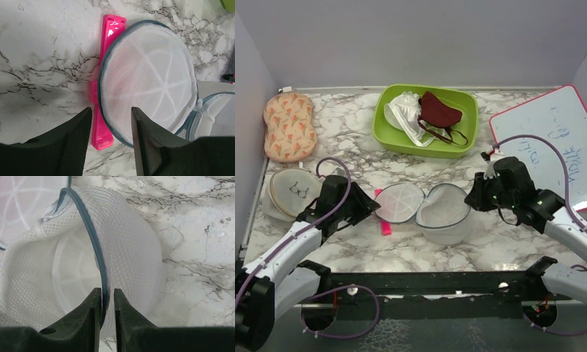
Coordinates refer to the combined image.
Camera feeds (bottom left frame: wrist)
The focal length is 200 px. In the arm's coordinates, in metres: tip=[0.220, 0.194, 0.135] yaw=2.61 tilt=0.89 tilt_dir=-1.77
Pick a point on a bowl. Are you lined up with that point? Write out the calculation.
Bowl: pixel (56, 270)
Spot straight below the gripper: (145, 276)
Error right in the picture ≈ -0.108 m
Error up in the picture ≈ 0.008 m
Picture right, in the arm's axes = (cos(yaw), sin(yaw)) = (cos(2.61), sin(2.61)) = (-0.862, 0.507)
Picture up, in the arm's axes = (-sin(yaw), cos(yaw)) = (-0.507, -0.862)
Move = error right × picture right + error up × picture up = -0.108 × (-0.862, 0.507) + 0.008 × (-0.507, -0.862) = (0.089, -0.062) m
Goal = tip + move = (0.220, 0.194) + (0.089, -0.062) = (0.309, 0.132) m
Distance to move = √(0.089² + (-0.062)²) = 0.108 m
Lined up (within 0.02 m)? 0.108 ≥ 0.02, so no
